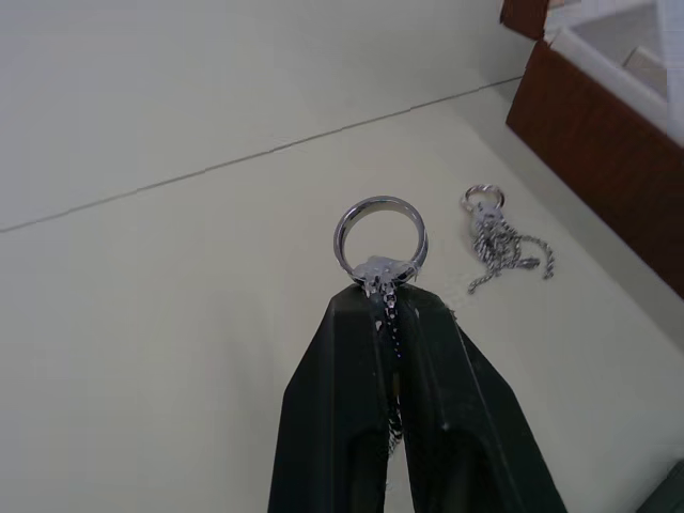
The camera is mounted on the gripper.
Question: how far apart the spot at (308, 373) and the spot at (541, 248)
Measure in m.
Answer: 0.174

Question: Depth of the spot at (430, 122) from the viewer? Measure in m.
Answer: 0.262

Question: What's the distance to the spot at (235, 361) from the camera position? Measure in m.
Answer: 0.183

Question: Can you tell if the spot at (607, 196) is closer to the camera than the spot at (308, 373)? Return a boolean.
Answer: False

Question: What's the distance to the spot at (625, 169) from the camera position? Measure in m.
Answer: 0.184

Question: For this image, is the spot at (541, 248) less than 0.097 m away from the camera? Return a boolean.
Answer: False

